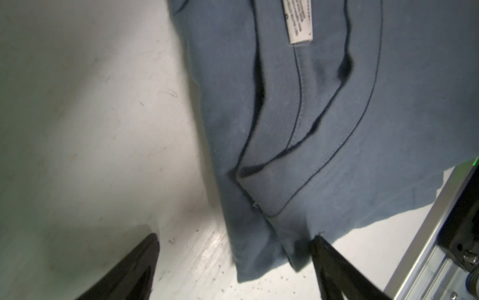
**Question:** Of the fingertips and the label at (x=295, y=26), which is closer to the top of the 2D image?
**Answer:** the label at (x=295, y=26)

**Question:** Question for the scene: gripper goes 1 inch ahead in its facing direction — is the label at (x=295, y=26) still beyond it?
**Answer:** yes

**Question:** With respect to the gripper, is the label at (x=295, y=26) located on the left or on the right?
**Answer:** right

